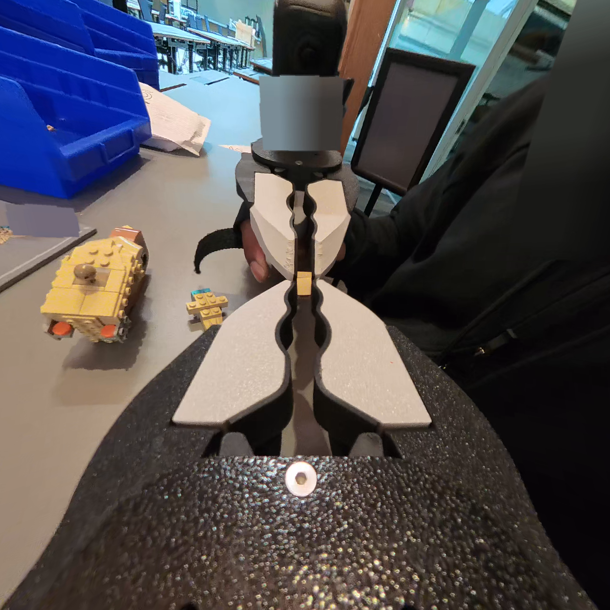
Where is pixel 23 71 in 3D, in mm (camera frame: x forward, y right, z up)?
(344, -379, 313)

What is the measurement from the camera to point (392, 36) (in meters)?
4.007

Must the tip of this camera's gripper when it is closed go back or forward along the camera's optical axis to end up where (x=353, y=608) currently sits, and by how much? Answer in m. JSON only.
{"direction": "back", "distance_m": 0.107}

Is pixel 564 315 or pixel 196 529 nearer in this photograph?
pixel 196 529

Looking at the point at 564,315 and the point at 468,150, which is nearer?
the point at 564,315

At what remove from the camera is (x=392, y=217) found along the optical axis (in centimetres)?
42.3

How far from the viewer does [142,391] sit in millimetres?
70

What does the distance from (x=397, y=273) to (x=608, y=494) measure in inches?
9.73

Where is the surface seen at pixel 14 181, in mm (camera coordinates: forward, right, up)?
(263, -299, 127)

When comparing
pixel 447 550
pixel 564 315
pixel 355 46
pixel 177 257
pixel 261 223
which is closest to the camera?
pixel 447 550

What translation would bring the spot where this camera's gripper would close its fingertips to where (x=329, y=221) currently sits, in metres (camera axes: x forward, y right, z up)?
(0.016, 0.016, 0.041)

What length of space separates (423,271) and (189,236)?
0.272m

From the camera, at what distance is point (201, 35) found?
4.628 metres

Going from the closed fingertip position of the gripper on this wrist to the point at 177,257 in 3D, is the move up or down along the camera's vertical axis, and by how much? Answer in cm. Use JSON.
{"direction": "up", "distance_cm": 3.8}

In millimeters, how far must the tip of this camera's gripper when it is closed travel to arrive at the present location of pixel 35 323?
190

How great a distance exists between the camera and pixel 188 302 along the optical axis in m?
0.227

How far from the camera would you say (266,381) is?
73mm

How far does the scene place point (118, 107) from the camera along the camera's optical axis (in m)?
0.375

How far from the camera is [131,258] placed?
0.172m

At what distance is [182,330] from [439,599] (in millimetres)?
207

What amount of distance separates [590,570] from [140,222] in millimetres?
453

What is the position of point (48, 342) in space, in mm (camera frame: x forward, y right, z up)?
(171, -171, -25)

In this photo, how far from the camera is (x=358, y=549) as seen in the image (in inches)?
1.60

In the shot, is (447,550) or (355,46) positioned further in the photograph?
(355,46)

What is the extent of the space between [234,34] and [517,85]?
5038 millimetres

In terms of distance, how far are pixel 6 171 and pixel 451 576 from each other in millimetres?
424

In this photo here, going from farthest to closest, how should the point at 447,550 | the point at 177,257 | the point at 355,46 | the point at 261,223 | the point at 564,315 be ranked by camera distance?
1. the point at 355,46
2. the point at 177,257
3. the point at 564,315
4. the point at 261,223
5. the point at 447,550
